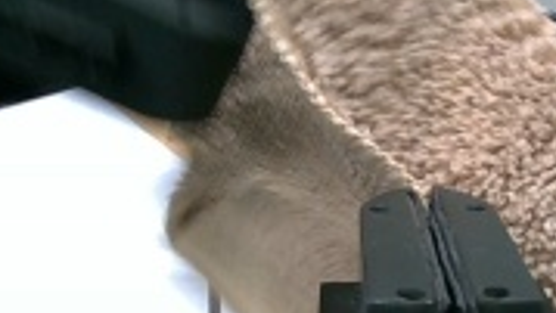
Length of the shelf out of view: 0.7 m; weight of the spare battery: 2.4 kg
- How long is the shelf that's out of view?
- The shelf is 0.7 m long.
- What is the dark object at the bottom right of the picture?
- A pair of gripper jaws
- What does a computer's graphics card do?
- It processes and produces the images shown on the screen.
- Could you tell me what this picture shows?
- A close-up of a soft brown and beige fabric with a stitched edge, with dark gripper jaws in front of it, another dark shape at the top left and a bright white area on the left.
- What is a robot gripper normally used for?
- It is used for grasping, holding and moving objects.
- For my depth test, please say which of the surface at 467,7 and the surface at 35,159 is the farther object. Answer in a sentence.
- As for the surface at 467,7 and the surface at 35,159, the farther away is the surface at 35,159.
